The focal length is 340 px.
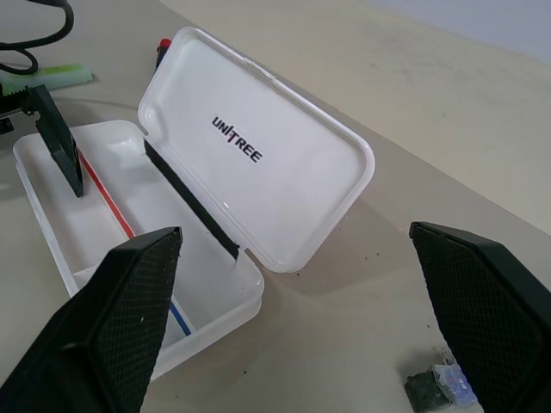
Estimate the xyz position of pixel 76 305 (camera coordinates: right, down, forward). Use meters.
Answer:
(-0.035, 0.017, 0.060)

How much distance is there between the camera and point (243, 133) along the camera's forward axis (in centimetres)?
16.0

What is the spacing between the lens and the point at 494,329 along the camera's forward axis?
6.5 cm

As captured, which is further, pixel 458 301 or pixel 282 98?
pixel 282 98

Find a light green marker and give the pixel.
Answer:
(56, 75)

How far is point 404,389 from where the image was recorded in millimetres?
137

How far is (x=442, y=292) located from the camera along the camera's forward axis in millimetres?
84

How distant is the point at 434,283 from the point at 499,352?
0.03 metres

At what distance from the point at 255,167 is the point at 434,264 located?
0.09 meters

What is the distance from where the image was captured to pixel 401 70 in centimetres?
42.2

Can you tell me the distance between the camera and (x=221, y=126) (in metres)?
0.17

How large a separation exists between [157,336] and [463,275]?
2.80 inches

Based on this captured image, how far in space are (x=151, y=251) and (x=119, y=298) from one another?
0.62 inches

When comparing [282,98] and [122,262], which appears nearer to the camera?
[122,262]

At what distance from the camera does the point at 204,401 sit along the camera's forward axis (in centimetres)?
10.6

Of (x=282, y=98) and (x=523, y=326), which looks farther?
(x=282, y=98)

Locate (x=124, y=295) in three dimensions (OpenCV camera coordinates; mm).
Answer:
(-28, 17, 64)

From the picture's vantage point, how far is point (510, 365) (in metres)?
0.06
